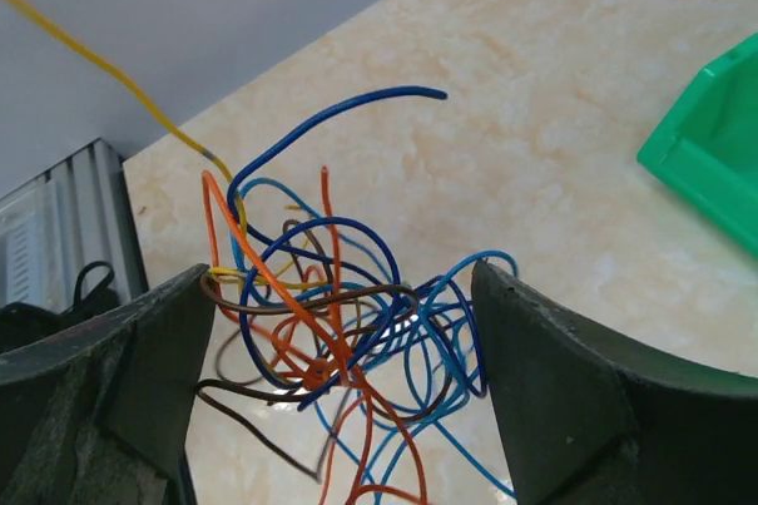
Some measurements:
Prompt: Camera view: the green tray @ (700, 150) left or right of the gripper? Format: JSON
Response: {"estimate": "right"}

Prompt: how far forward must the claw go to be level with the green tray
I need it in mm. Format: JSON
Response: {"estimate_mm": 130}

